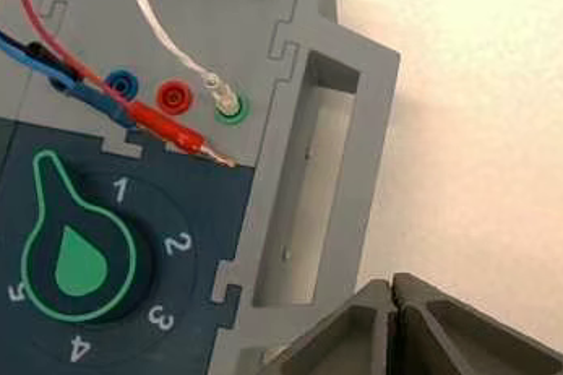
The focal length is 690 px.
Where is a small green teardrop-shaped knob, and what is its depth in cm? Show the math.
Location: (86, 262)
Opposite edges: (27, 290), (105, 209)
Apparent size = sqrt((105 - 27)^2 + (290 - 209)^2) = 112 px
Actual size: about 3.8 cm
Distance = focal length * actual size / apparent size = 690 * 3.8 / 112 = 23.4 cm
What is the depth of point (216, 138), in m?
0.27
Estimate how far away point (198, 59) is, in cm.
28.0
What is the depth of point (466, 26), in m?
0.37
